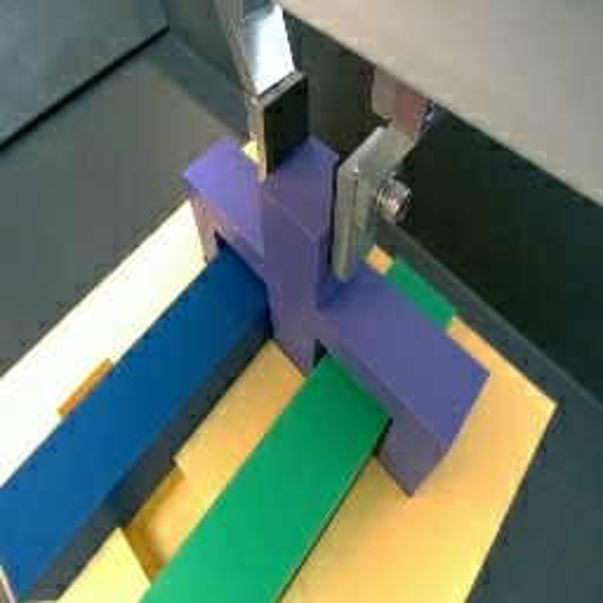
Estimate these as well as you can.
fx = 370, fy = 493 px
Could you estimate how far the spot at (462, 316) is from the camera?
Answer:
About 27.1 centimeters.
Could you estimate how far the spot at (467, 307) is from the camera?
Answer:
About 27.4 centimeters.
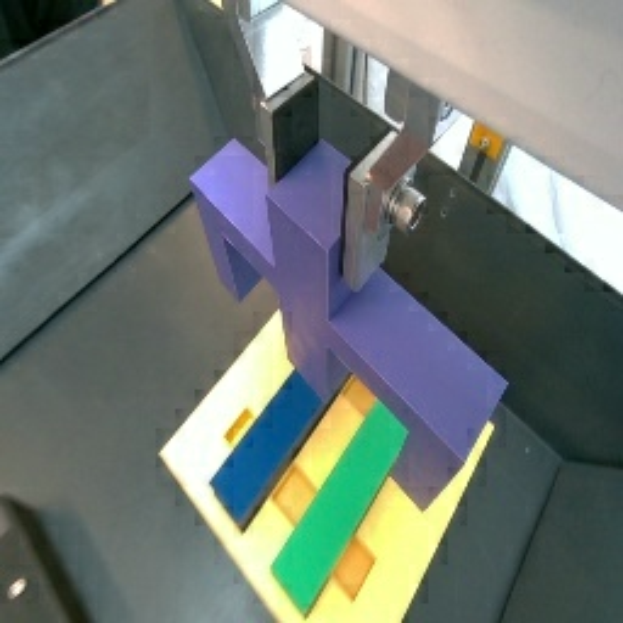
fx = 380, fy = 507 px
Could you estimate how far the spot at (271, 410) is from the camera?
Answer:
About 34.9 centimeters.
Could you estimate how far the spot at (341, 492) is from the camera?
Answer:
About 31.8 centimeters.
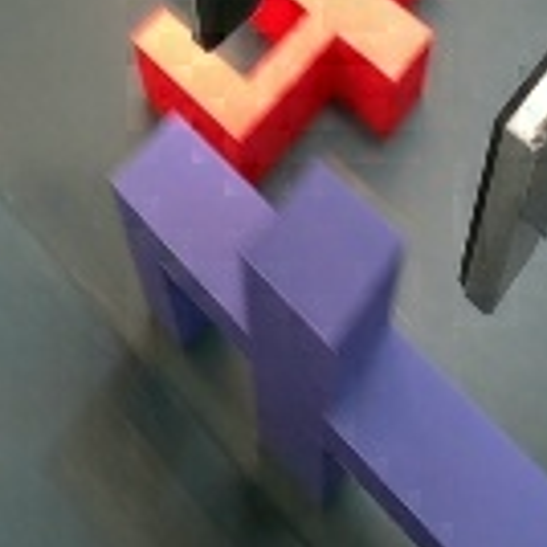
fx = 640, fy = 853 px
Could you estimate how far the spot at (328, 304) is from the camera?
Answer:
About 15.3 centimeters.
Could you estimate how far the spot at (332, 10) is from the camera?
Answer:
About 29.2 centimeters.
